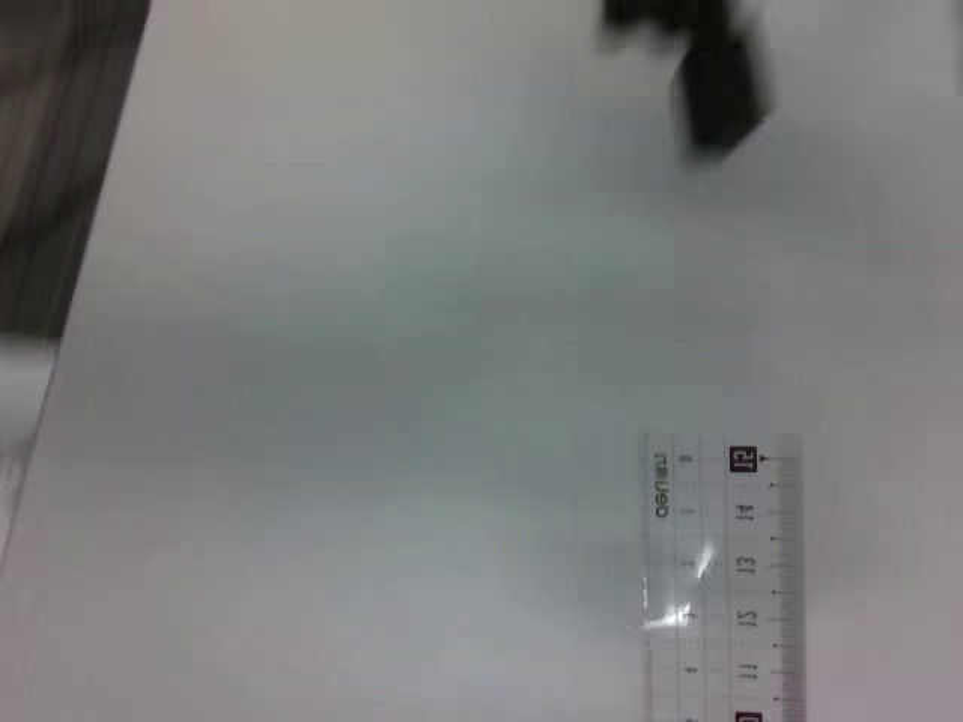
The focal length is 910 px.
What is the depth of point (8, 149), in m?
1.32
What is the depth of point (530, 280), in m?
0.32
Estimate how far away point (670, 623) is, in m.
0.27
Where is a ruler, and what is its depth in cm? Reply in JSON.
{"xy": [724, 590], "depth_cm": 27.9}
